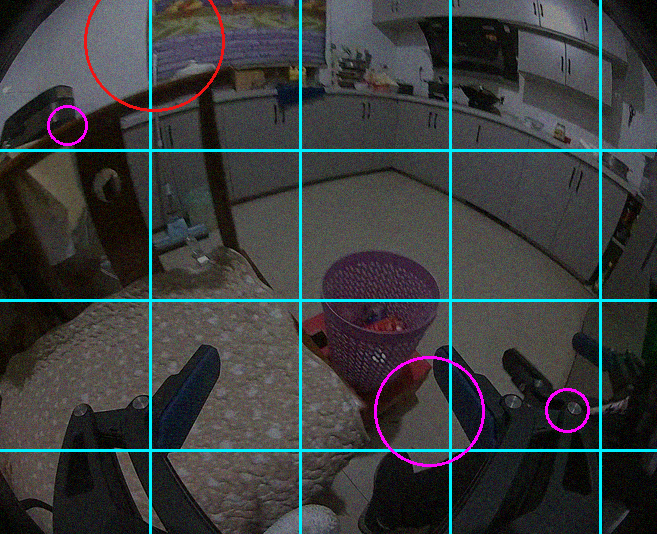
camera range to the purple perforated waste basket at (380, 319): 56.6 cm.
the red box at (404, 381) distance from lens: 54.0 cm.
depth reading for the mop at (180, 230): 121.1 cm.
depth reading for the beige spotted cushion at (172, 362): 28.0 cm.
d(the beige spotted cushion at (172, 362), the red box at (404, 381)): 49.4 cm.
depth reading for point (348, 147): 187.7 cm.
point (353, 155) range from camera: 195.5 cm.
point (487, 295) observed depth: 100.0 cm.
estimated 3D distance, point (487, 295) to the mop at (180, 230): 159.3 cm.
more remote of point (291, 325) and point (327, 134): Point (327, 134).
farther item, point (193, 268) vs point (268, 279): Point (268, 279).
